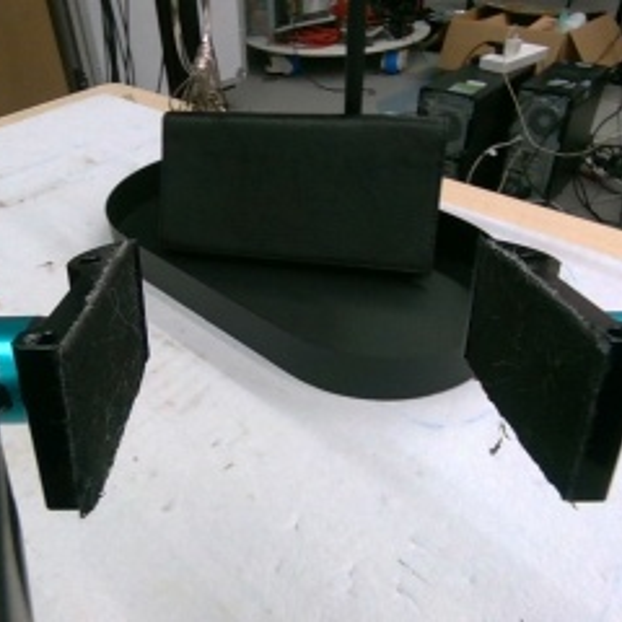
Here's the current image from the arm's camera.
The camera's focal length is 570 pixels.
- Does the black wallet surpass 20 centimetres in width?
A: No
B: Yes
- A
- What is the length of the black wallet at its widest or tallest, whichever is longer?
A: 10.5 centimetres
B: 18.4 centimetres
- B
- i need the depth for the black wallet
A: 125.6 centimetres
B: 67.2 centimetres
C: 19.3 centimetres
D: 36.0 centimetres
- D
